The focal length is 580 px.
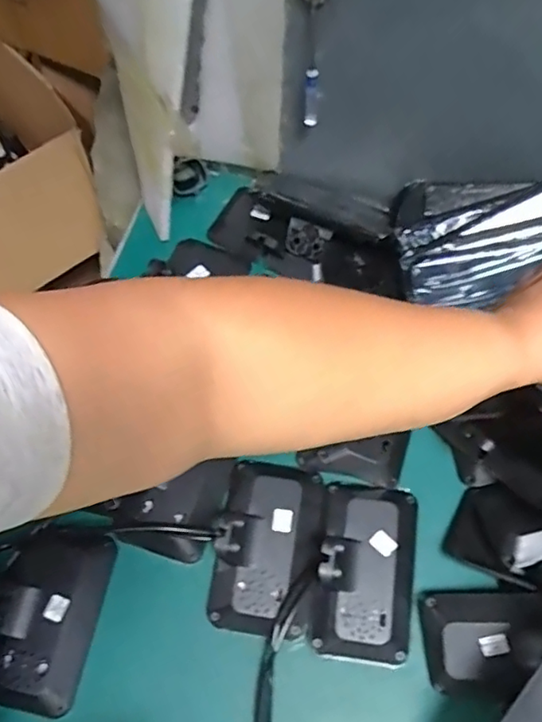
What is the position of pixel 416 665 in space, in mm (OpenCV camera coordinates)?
(133, 279, 508)

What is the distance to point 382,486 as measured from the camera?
57.3cm

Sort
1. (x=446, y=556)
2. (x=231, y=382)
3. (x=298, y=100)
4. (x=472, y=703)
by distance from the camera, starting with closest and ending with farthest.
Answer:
(x=231, y=382) → (x=472, y=703) → (x=446, y=556) → (x=298, y=100)

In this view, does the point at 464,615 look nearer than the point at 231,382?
No

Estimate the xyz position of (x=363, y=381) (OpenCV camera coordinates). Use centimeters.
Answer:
(4.9, 1.2, 31.4)

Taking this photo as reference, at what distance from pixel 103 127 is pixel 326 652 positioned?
851 mm

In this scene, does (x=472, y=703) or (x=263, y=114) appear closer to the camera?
(x=472, y=703)

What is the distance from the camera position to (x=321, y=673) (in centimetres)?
50.6

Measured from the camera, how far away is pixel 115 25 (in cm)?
64.3

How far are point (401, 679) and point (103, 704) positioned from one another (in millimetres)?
273

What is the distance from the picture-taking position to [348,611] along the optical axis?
0.509m

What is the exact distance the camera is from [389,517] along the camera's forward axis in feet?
1.786

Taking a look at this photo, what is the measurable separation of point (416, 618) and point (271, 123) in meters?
0.536

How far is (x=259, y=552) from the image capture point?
531mm

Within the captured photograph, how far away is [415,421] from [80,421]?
0.203 meters

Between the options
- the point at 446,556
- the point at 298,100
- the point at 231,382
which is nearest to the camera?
the point at 231,382

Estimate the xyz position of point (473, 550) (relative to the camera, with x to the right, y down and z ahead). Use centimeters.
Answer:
(19.3, 18.2, 54.3)

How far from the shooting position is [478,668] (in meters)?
0.484

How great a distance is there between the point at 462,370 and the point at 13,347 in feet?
0.805

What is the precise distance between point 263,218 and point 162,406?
46.5cm

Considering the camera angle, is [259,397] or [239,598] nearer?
[259,397]

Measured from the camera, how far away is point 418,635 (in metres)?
0.518

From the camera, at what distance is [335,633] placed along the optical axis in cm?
50.3
